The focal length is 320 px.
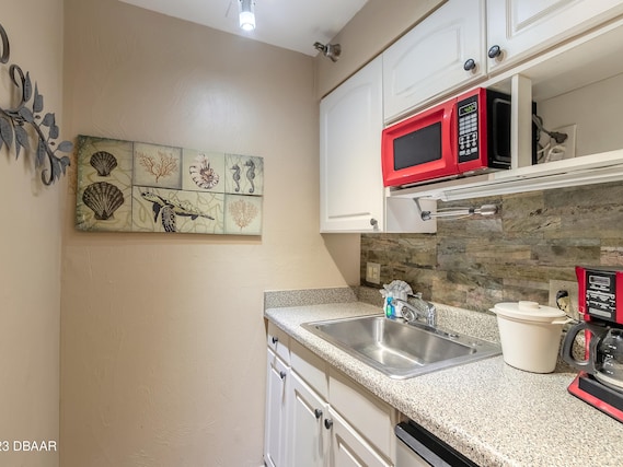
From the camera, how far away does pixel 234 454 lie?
1.80m

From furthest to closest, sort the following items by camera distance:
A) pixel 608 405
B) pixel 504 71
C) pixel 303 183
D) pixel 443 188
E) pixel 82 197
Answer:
pixel 303 183 > pixel 82 197 > pixel 443 188 > pixel 504 71 > pixel 608 405

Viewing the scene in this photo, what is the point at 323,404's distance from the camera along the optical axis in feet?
4.10

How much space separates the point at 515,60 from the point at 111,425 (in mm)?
2201

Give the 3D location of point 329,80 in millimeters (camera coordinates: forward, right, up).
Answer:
(1874, 104, 886)

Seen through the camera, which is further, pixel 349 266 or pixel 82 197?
pixel 349 266

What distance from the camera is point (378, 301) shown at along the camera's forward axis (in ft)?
6.49

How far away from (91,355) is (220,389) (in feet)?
2.13

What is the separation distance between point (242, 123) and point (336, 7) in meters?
0.76

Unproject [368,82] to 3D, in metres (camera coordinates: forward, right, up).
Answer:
(1.54, 0.27, 0.72)

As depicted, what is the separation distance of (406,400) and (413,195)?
81 centimetres

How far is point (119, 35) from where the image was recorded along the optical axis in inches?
63.5

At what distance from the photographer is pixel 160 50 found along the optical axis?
168 cm

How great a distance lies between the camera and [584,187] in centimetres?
104

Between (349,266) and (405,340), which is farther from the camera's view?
(349,266)

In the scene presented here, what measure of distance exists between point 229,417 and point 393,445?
1.20 metres

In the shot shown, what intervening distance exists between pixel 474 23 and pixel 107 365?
6.77ft

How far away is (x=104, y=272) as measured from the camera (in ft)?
5.18

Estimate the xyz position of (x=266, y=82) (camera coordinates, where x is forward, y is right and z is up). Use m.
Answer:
(1.91, -0.26, 0.89)

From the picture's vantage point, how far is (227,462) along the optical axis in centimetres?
178

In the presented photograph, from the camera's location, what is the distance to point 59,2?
57.7 inches

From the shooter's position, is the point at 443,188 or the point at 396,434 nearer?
the point at 396,434

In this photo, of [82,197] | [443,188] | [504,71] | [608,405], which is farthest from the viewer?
[82,197]
